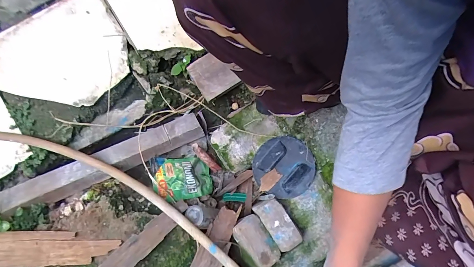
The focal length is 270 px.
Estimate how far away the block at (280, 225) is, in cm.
59.0
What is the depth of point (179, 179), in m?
0.627
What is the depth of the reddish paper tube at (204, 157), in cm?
67.9
